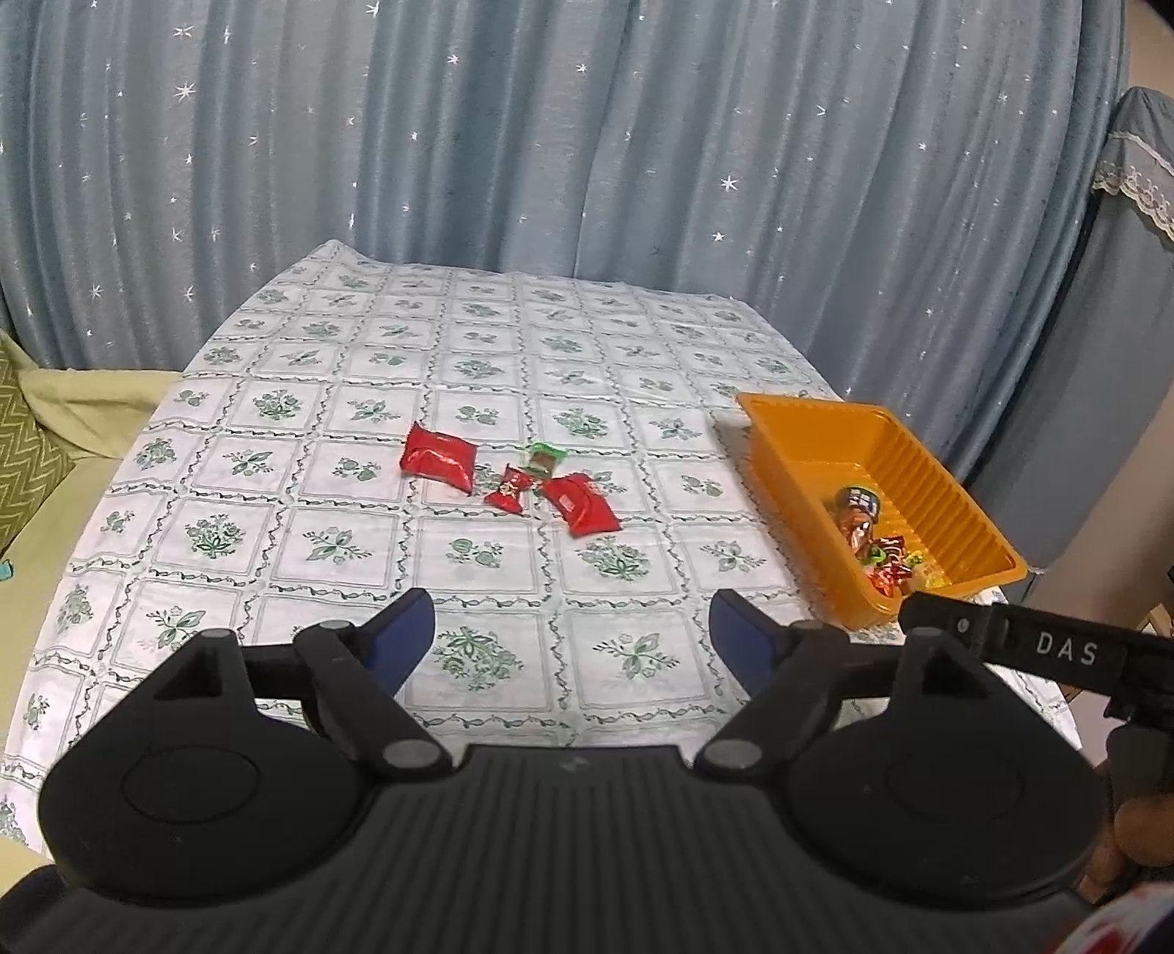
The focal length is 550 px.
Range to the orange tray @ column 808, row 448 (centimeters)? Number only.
54.8
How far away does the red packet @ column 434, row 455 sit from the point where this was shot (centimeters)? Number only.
42.6
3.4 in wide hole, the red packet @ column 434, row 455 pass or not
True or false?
True
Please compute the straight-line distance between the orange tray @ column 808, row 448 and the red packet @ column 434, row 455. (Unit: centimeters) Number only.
38.2
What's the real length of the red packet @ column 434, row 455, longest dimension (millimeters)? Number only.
58
